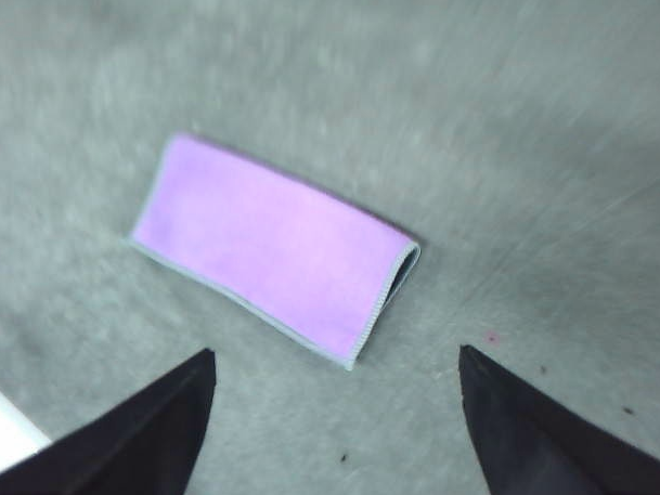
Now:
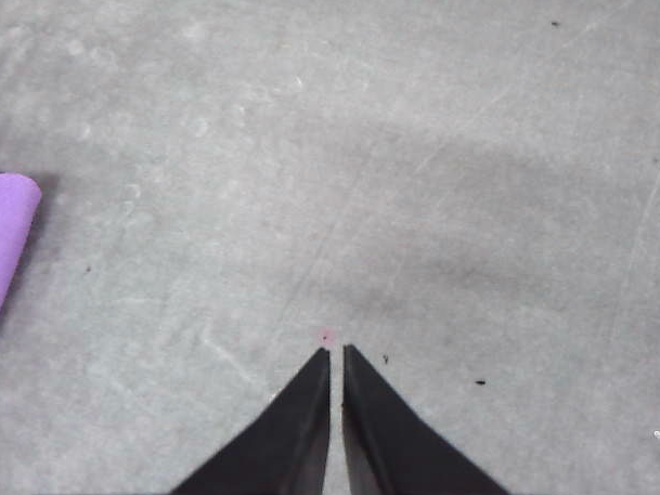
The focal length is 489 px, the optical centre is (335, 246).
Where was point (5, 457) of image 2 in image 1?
[232, 366]
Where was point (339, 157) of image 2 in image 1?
[532, 186]
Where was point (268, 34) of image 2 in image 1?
[487, 63]
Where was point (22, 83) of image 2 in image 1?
[278, 82]
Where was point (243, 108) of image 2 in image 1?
[452, 129]
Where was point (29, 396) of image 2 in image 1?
[255, 326]
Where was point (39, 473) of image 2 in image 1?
[254, 384]
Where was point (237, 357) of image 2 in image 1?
[413, 337]
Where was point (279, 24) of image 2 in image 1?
[499, 55]
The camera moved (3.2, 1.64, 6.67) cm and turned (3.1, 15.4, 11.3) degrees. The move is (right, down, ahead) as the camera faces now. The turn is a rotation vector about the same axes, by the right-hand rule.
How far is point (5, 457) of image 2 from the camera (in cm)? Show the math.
Match in image 1: (232, 366)
Lens distortion: small
Corrected for the turn = (232, 366) rotated by (-3.1, -15.4, -11.3) degrees = (113, 441)
Shift in x = 113 − 5 = 108 px
Pixels from centre = 113 − 335 = -222 px
Depth = (focal length × move right − pixels from centre × move ahead) ÷ shift = (489 × 3.2 − (-222) × 6.67) ÷ 108 = (1564.8 − (-1480.74)) ÷ 108 = 3045.54 ÷ 108 = 28.2 cm
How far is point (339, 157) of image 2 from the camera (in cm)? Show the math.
Match in image 1: (532, 186)
Lens distortion: small
Corrected for the turn = (532, 186) rotated by (-3.1, -15.4, -11.3) degrees = (379, 193)
Shift in x = 379 − 339 = 40 px
Pixels from centre = 379 − 335 = 44 px
Depth = (focal length × move right − pixels from centre × move ahead) ÷ shift = (489 × 3.2 − 44 × 6.67) ÷ 40 = (1564.8 − 293.48) ÷ 40 = 1271.32 ÷ 40 = 31.8 cm
